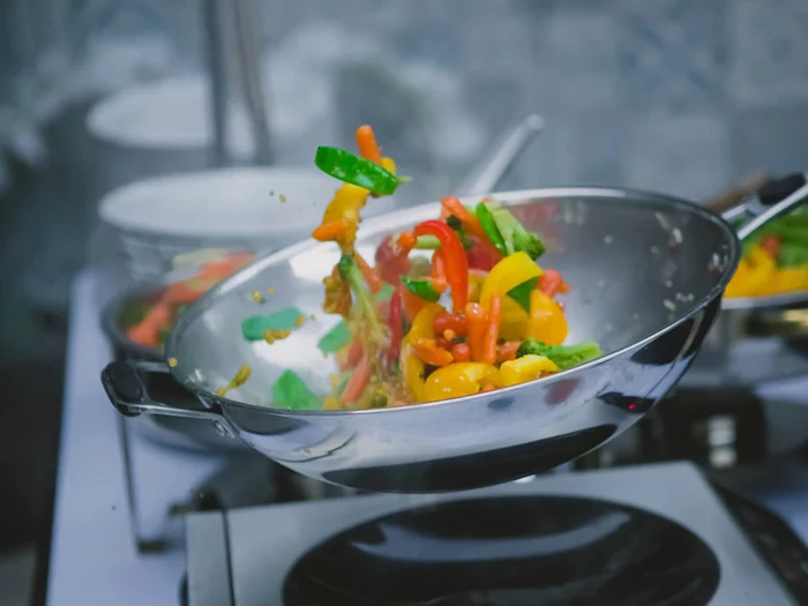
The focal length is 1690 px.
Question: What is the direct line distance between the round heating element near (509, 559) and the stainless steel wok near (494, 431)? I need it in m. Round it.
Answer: about 0.15 metres

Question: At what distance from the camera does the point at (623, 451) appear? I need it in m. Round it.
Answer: about 1.24 metres

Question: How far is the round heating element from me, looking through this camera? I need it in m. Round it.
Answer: about 1.02 metres

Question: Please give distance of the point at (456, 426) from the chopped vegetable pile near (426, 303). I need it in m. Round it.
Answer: about 0.12 metres

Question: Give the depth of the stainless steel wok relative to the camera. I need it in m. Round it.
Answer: about 0.90 metres

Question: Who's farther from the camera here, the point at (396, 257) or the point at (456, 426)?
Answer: the point at (396, 257)

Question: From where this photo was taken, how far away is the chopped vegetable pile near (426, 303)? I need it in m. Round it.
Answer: about 0.98 metres

